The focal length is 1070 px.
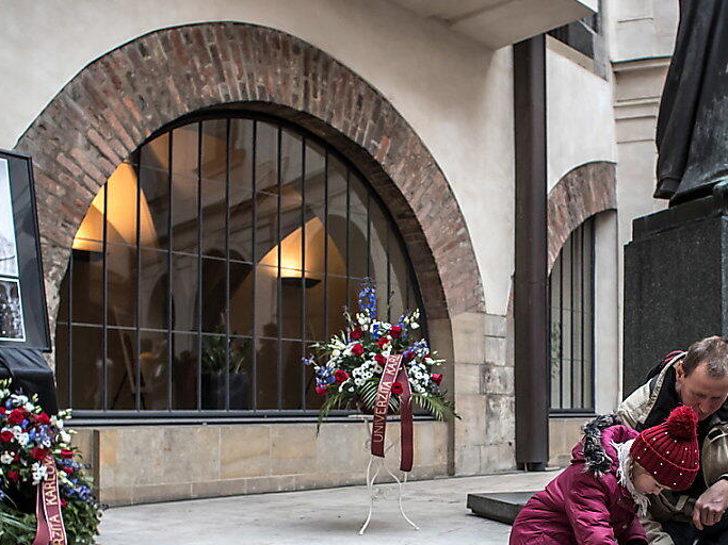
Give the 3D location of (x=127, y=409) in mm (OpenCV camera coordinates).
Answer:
(-1931, 1120, 8903)

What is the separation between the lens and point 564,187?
12998 millimetres

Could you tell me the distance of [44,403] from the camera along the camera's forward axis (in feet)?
20.0

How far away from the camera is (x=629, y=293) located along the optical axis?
20.5 ft

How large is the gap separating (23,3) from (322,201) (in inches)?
142

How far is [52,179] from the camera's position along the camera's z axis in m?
8.02

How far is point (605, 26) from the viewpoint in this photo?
45.5ft

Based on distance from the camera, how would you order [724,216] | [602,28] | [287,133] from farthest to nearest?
[602,28] → [287,133] → [724,216]

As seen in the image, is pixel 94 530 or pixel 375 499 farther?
pixel 375 499

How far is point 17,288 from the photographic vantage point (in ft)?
21.0

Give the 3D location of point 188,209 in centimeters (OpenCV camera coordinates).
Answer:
(-153, -55, 944)

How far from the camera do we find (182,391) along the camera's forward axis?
30.5 ft

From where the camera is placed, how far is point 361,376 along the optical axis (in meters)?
7.26

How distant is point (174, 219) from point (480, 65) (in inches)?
172

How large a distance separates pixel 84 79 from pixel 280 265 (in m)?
2.71

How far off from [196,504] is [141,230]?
2305mm

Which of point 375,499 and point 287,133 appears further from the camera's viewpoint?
point 287,133

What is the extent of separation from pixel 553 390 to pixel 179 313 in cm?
572

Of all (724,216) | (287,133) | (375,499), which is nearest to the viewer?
(724,216)

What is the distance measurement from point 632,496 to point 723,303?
7.31 feet

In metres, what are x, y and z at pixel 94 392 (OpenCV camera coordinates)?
(-2.14, 0.96, 8.69)

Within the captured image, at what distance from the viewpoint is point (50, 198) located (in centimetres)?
802
